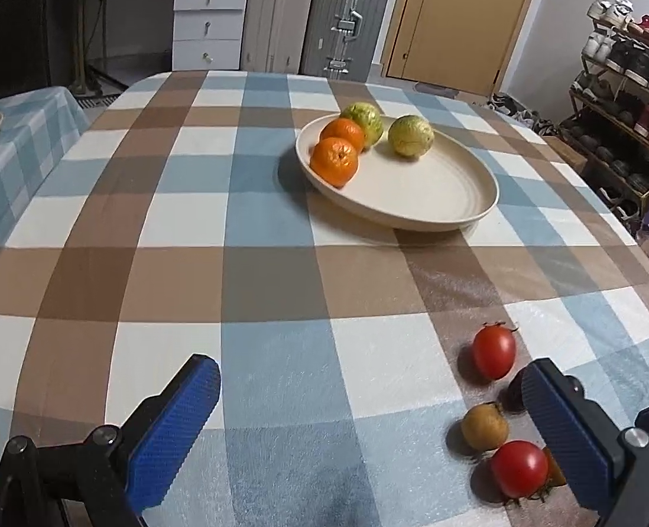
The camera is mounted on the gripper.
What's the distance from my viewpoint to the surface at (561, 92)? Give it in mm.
1992mm

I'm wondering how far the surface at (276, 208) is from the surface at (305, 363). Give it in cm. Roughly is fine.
15cm

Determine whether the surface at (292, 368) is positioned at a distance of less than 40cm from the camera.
yes

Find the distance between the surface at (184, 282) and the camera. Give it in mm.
240mm

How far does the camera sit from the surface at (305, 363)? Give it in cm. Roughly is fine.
21cm

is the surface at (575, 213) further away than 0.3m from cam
yes

